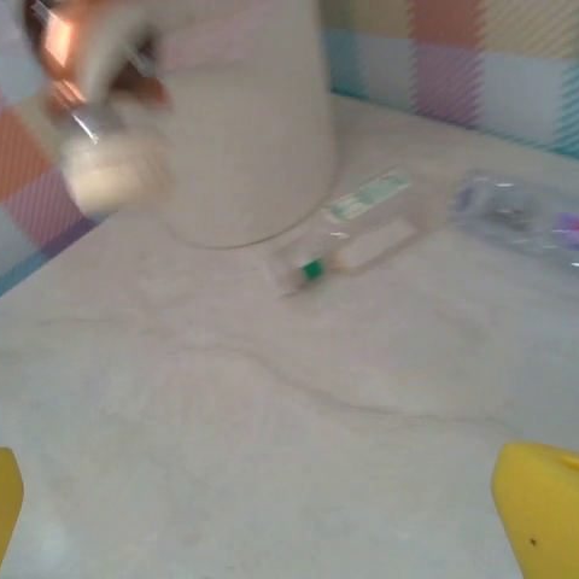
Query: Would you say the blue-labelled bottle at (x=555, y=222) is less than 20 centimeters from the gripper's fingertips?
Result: nope
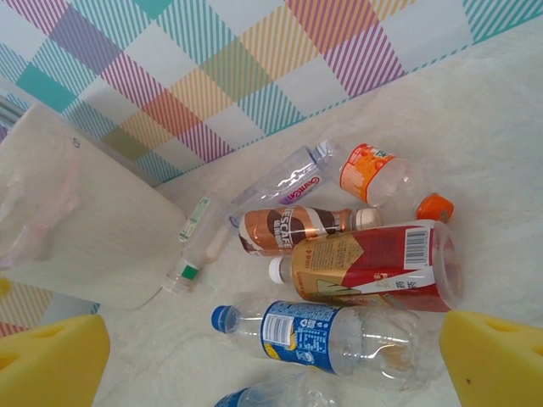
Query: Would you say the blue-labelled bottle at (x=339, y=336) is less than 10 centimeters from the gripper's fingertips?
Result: nope
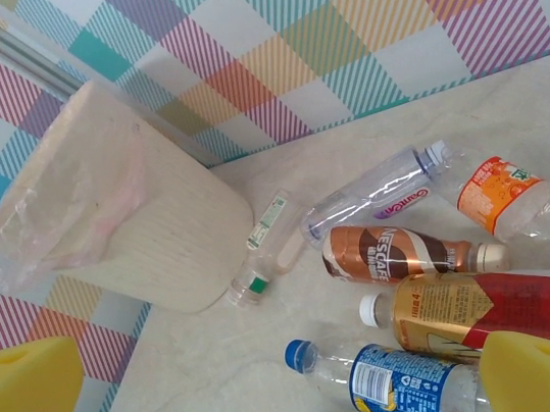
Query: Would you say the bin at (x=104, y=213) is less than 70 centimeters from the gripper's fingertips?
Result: yep
